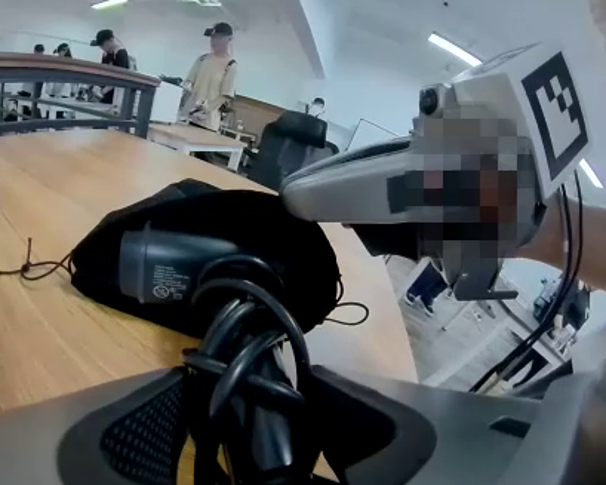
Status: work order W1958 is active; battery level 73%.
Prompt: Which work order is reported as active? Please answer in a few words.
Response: W1958

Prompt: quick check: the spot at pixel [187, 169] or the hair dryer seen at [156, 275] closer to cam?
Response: the hair dryer seen at [156, 275]

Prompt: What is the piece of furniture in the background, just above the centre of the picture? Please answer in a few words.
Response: An office chair

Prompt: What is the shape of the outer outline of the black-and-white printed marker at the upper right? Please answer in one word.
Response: Square

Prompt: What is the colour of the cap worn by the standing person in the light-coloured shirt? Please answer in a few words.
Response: Black

